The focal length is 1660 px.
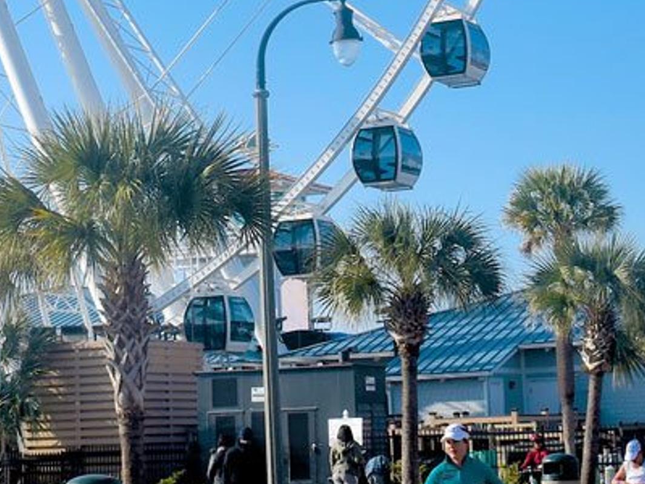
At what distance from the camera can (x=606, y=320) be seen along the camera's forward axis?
32247 mm

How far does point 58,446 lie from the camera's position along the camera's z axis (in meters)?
36.3

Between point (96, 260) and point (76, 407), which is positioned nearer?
point (96, 260)

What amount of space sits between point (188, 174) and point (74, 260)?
1.70m

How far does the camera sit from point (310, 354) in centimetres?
5568

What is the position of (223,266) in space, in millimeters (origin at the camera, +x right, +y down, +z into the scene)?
(-1785, 431, 30023)

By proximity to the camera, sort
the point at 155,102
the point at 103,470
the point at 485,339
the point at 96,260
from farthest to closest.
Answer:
1. the point at 485,339
2. the point at 103,470
3. the point at 155,102
4. the point at 96,260

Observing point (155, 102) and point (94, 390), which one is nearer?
point (155, 102)

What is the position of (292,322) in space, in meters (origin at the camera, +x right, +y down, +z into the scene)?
(-1.06, 2.78, 57.99)

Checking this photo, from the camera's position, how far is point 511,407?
54.1 metres

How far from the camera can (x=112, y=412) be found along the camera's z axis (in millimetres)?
36402

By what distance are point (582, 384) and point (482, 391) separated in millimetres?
3791

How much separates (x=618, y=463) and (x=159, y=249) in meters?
24.5

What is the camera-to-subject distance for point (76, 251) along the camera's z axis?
64.6 feet

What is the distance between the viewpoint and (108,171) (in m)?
19.8

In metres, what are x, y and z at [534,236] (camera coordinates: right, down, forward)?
(4.62, -0.13, 36.34)

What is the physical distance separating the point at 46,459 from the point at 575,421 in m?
11.5

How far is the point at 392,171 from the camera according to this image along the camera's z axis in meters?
29.4

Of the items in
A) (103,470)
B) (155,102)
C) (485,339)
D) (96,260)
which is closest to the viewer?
(96,260)

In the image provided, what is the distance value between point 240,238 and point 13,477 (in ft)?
50.8

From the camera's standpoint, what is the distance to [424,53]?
29.5 m

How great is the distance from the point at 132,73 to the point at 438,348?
28.8 m

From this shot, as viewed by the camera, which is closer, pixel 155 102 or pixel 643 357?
pixel 155 102
